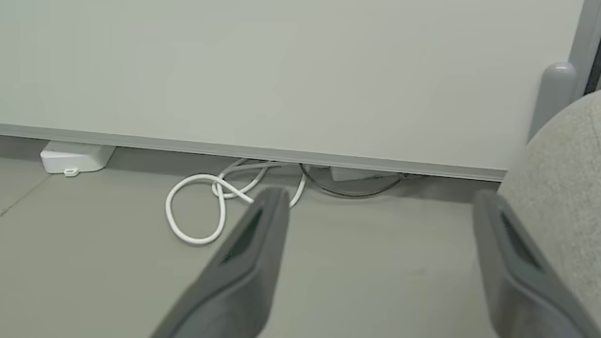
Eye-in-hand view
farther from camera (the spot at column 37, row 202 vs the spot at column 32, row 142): spot at column 32, row 142
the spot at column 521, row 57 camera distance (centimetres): 52.6
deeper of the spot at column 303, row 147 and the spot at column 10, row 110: spot at column 10, row 110
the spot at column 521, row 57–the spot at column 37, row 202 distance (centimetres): 71.2
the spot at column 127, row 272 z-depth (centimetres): 63.1
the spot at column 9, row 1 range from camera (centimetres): 67.1
